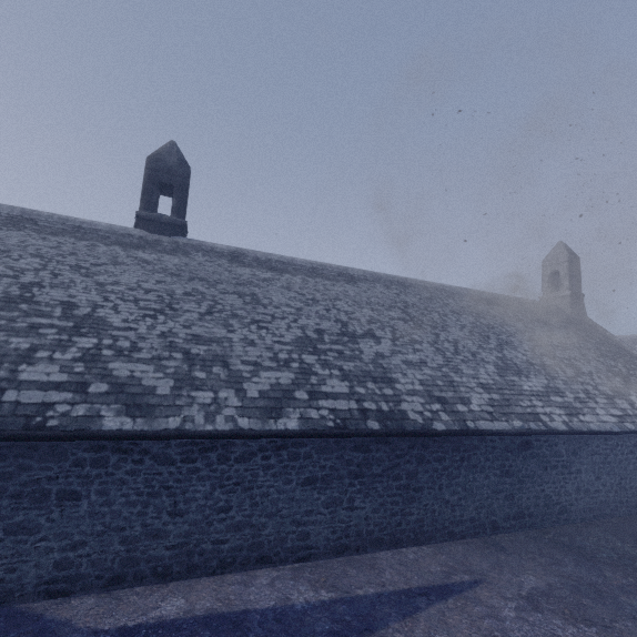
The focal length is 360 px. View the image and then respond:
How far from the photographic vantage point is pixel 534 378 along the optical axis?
527 inches

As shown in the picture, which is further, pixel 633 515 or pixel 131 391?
pixel 633 515

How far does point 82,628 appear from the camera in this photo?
5.57 metres

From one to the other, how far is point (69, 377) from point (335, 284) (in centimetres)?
1016

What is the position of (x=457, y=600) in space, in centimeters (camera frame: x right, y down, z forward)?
(272, 552, 691)

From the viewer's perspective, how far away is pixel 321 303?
1336 centimetres

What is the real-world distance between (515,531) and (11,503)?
480 inches

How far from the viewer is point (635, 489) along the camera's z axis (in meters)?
12.6

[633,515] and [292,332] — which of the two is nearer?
[292,332]

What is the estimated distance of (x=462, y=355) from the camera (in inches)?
516

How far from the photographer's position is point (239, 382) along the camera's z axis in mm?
8703

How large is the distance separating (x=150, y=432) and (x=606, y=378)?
17.8 m

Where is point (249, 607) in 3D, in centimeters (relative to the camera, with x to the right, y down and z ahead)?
(-124, 519, 632)

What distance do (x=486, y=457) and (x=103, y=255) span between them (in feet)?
44.0

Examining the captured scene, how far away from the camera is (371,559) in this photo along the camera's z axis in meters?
8.23

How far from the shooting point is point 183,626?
5763mm

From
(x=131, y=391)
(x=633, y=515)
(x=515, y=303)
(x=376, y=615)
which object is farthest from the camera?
(x=515, y=303)

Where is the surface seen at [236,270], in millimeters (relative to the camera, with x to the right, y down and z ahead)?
(-3150, -1851, 13697)

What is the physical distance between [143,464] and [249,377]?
2.95 meters

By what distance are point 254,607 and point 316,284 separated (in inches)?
419

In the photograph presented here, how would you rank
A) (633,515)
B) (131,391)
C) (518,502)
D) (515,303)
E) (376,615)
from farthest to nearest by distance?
1. (515,303)
2. (633,515)
3. (518,502)
4. (131,391)
5. (376,615)

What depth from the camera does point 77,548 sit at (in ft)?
21.0

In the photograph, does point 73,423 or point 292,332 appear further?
point 292,332
